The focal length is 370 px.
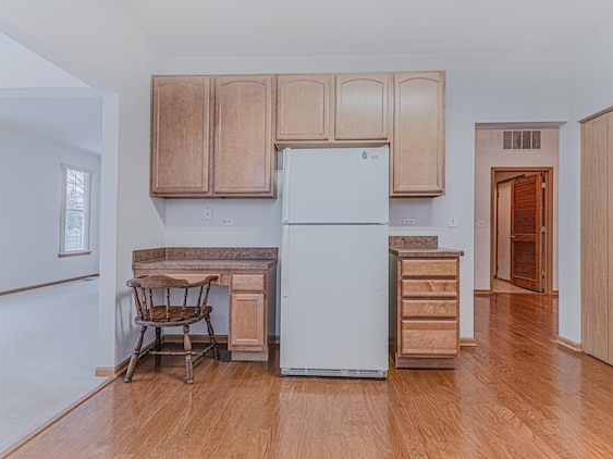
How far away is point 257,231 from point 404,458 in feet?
7.42

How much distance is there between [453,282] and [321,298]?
985mm

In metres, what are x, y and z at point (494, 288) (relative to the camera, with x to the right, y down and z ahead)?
(3.34, 1.05, 6.52)

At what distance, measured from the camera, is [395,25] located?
295 centimetres

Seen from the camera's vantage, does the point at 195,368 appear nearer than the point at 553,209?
Yes

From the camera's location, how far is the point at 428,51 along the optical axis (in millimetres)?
3370

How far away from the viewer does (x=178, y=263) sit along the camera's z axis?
2981 mm

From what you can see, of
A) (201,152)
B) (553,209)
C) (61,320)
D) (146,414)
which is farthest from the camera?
(553,209)

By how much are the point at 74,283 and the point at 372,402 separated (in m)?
6.83

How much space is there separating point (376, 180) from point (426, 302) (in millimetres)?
984

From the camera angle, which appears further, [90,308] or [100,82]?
[90,308]

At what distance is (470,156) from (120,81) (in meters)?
2.94

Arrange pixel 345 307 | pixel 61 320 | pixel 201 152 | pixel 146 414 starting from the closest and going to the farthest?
pixel 146 414, pixel 345 307, pixel 201 152, pixel 61 320

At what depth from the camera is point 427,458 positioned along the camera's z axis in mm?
1720

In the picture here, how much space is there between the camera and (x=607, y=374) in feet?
8.82

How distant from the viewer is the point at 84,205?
7801 millimetres

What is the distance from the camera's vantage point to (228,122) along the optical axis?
3.17 meters

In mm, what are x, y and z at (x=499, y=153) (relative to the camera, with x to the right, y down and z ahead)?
(3143, -1232, 6001)

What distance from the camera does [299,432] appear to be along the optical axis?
1.96m

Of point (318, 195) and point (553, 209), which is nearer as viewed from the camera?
point (318, 195)

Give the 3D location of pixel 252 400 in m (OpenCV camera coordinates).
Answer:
(-0.34, 1.07, 2.33)

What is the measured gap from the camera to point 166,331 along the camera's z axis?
11.5 ft

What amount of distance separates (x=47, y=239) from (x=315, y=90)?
241 inches
